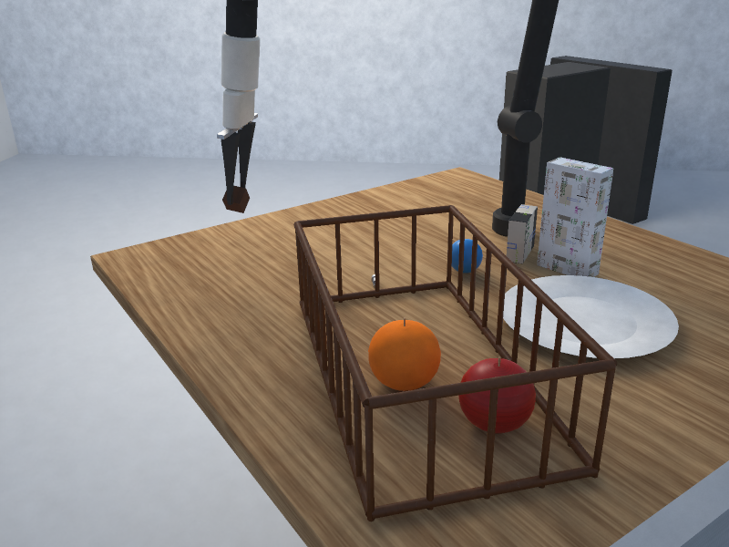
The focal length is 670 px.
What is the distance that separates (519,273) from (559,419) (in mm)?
164

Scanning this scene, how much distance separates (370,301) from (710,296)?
49.0 cm

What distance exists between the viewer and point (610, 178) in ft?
3.20

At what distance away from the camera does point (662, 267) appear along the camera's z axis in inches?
41.86

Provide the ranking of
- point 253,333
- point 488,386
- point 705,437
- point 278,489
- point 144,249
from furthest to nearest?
point 144,249
point 253,333
point 705,437
point 278,489
point 488,386

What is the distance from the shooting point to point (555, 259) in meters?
1.05

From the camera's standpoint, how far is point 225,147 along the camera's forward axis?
0.94 meters

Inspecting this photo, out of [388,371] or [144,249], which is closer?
[388,371]

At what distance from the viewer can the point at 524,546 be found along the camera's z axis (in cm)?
57.4

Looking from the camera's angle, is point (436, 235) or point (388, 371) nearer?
point (388, 371)

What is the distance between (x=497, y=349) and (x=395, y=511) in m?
0.30

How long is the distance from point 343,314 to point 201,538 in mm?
779

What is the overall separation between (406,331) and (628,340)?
12.12 inches

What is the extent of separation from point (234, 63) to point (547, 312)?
540 mm

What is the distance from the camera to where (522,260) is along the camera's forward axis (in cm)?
108.3

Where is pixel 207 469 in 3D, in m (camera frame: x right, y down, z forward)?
(-0.381, 0.476, 1.637)

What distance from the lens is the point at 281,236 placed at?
121.4 centimetres

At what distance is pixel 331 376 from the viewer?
0.75 meters

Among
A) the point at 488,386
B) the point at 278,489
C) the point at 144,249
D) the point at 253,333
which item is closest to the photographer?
the point at 488,386

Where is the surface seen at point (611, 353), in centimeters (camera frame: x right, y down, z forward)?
(30.1, 9.7, 82.0)

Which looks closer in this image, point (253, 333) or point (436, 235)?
point (253, 333)

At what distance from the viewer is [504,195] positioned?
1.18m

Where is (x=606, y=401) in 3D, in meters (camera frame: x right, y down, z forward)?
(0.218, 0.115, 0.608)
